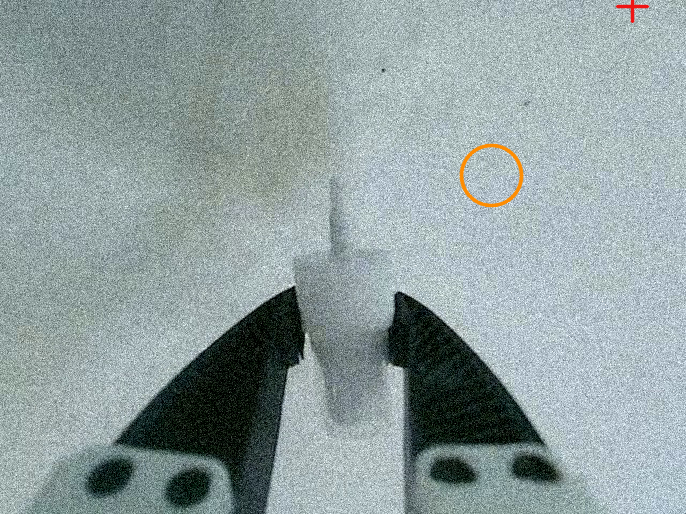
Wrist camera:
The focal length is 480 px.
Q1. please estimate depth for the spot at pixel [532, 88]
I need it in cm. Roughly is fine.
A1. It's about 16 cm away.

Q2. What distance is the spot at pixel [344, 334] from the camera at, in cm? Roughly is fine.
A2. The camera is 12 cm from the spot at pixel [344, 334].

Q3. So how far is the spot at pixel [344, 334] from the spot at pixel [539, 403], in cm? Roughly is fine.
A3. About 15 cm, straight-line.

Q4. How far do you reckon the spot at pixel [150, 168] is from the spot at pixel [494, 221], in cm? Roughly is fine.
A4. 12 cm

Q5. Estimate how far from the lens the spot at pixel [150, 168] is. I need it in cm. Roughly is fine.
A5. Around 14 cm.

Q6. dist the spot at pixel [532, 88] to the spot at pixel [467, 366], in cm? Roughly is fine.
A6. Estimated: 10 cm.

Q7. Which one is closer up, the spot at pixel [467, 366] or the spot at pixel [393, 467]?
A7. The spot at pixel [467, 366] is in front.

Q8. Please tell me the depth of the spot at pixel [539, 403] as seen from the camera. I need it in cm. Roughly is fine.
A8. About 23 cm.

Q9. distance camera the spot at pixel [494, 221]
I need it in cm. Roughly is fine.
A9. I'd say 18 cm.

